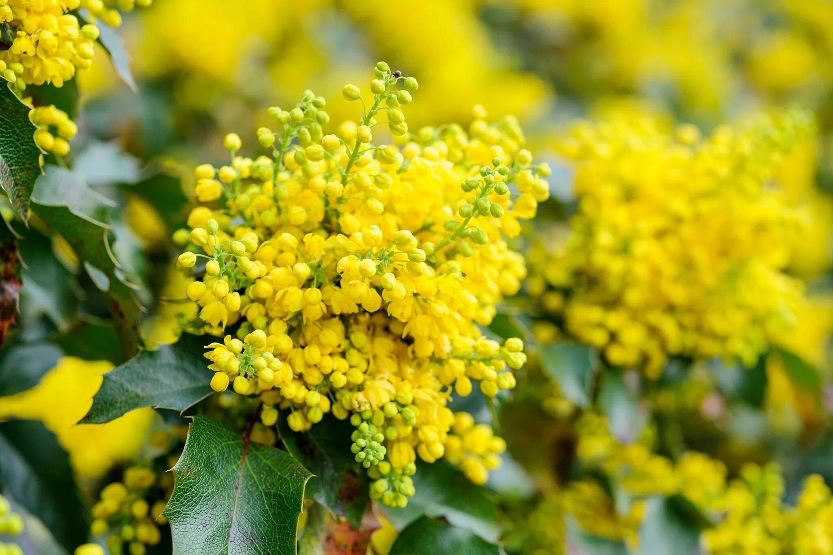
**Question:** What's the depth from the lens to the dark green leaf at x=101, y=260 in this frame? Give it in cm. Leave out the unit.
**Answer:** 23.9

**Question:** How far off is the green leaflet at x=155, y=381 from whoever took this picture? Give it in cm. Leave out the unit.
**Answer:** 22.3

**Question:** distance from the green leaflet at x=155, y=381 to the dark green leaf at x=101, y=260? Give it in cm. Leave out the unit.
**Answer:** 3.4

